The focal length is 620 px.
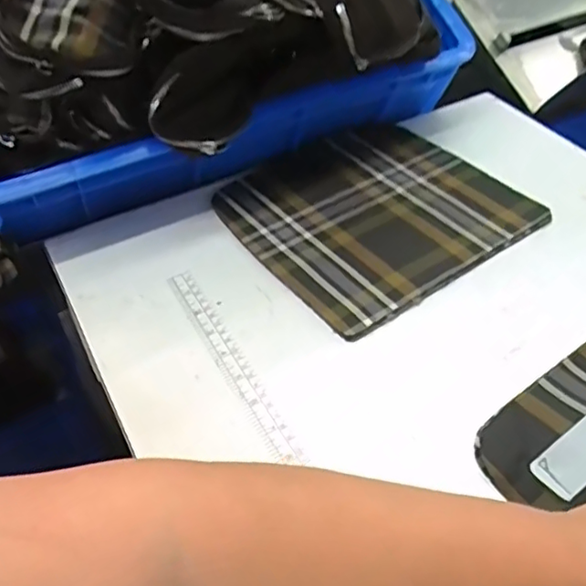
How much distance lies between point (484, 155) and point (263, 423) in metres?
0.39

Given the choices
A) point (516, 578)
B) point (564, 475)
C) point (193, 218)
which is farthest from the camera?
point (193, 218)

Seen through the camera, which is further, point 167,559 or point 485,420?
point 485,420

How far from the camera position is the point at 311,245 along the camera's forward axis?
0.56m

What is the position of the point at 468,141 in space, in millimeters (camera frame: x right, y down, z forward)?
(193, -167, 679)

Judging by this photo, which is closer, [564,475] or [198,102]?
[564,475]

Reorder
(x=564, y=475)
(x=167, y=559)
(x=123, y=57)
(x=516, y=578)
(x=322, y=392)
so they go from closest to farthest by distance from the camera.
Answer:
(x=167, y=559) → (x=516, y=578) → (x=564, y=475) → (x=322, y=392) → (x=123, y=57)

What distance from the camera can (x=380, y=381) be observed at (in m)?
0.45

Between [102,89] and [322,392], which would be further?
[102,89]

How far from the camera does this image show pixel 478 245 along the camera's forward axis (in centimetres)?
54.8

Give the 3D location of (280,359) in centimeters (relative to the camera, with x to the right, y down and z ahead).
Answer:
(-0.9, 5.0, 46.6)

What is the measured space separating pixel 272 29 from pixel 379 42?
0.313 feet

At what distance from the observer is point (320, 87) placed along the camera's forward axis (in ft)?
2.00

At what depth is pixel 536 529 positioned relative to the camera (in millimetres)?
309

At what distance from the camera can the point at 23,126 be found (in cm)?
52.0

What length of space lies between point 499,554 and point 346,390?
173 mm

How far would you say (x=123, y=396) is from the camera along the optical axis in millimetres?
462

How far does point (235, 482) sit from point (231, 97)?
405mm

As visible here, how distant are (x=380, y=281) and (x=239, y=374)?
0.15 meters

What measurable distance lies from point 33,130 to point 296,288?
262 mm

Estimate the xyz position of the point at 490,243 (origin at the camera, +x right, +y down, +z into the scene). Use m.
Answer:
(0.176, -0.044, 0.550)

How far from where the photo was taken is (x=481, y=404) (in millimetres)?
435

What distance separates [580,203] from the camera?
58.4 cm
